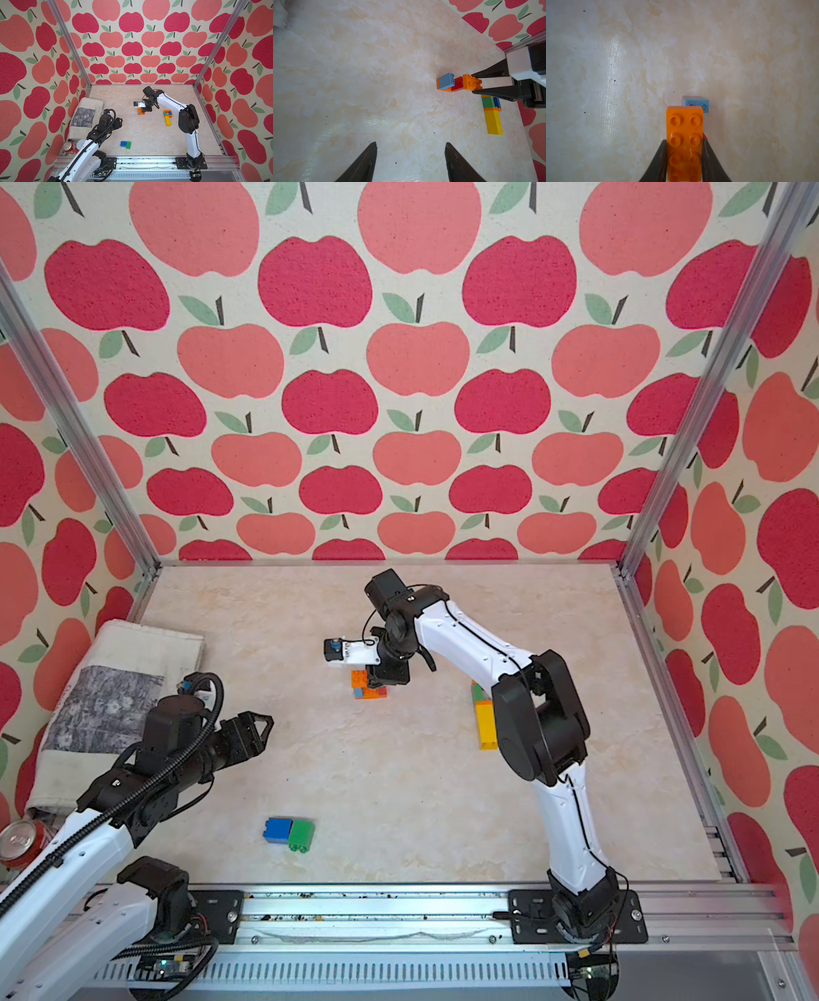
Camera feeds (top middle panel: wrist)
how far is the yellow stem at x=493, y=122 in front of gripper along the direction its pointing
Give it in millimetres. 208 millimetres along the approach axis.
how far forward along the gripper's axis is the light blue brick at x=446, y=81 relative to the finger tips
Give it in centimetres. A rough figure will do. 19 centimetres ahead.
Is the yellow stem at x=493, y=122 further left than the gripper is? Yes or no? no
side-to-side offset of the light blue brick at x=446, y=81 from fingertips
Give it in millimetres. Around 93 millimetres right.
